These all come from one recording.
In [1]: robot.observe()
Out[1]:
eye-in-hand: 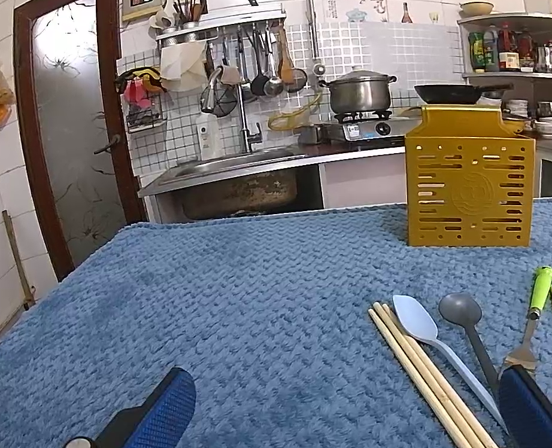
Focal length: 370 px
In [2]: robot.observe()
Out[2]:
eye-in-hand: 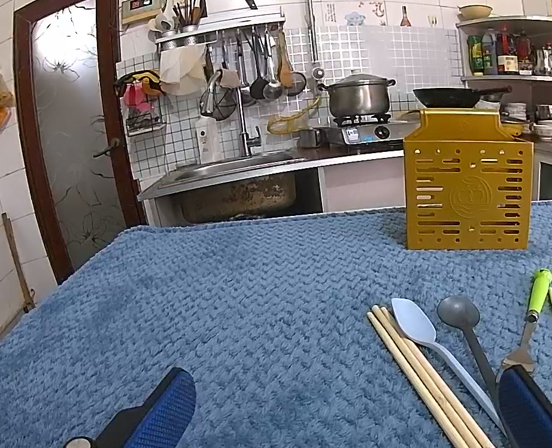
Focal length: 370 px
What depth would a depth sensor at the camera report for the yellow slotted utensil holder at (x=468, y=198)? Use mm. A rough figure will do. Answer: 377 millimeters
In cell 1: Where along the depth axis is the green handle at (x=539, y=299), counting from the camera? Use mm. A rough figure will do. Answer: 249 millimeters
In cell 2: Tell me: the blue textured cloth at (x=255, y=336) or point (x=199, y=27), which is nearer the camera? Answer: the blue textured cloth at (x=255, y=336)
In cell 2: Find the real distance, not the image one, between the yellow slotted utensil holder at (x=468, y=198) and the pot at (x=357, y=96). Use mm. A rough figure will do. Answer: 1087 millimeters
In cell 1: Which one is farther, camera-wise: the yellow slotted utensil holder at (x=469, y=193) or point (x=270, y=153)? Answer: point (x=270, y=153)
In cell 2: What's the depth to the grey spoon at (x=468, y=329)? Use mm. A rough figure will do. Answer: 241 millimeters
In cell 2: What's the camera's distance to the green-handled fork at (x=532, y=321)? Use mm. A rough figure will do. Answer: 237 millimeters
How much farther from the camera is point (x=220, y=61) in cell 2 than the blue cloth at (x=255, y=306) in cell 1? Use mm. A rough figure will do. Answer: 1269 millimeters
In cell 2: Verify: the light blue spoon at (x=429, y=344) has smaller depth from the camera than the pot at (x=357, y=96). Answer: yes
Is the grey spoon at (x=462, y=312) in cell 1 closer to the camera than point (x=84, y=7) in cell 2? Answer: yes
